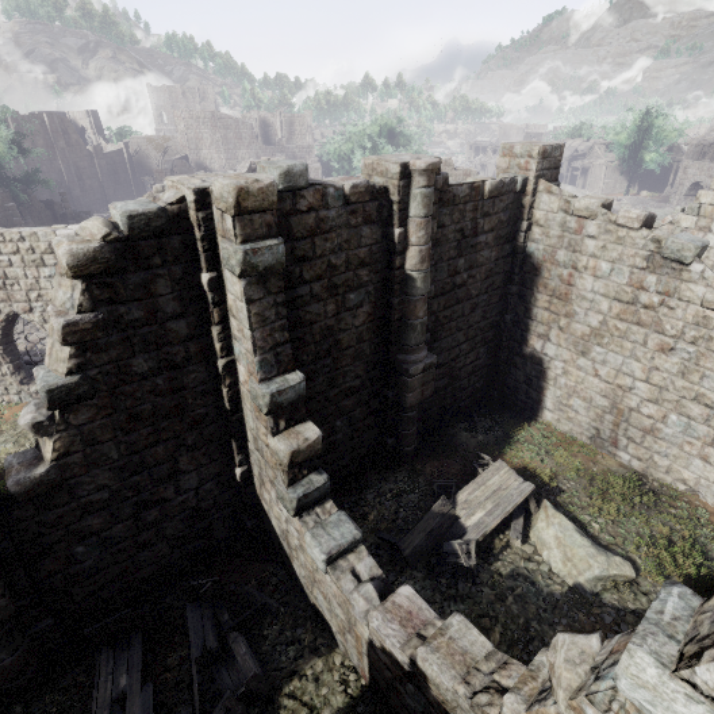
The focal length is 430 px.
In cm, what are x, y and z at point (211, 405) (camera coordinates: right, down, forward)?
(-285, 93, 885)

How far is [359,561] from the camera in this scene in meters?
7.67

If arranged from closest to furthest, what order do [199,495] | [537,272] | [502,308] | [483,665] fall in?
[483,665], [199,495], [537,272], [502,308]

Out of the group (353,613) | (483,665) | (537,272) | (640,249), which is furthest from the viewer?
(537,272)

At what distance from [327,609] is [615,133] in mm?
83084

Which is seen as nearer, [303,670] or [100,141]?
[303,670]

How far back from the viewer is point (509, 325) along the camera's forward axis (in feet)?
45.5

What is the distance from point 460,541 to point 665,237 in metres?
8.64

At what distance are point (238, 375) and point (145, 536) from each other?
12.7ft

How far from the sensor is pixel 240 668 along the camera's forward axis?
804 cm

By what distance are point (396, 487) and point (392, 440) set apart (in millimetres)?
1297

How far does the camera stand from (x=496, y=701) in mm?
4876

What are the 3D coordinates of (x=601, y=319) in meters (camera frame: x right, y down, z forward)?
(6.78, -1.04, 11.52)

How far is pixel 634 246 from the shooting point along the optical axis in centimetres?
1026

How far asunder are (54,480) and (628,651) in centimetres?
820

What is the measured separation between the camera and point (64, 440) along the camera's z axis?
7453 millimetres

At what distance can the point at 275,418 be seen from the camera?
26.2 feet

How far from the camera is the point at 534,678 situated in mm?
4515

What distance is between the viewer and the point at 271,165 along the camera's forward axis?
7.78m

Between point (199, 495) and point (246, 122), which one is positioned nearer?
point (199, 495)

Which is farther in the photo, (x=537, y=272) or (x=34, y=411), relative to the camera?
(x=537, y=272)

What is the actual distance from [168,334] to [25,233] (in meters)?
10.7

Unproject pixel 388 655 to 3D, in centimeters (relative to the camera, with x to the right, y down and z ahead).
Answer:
(48, 432, 642)
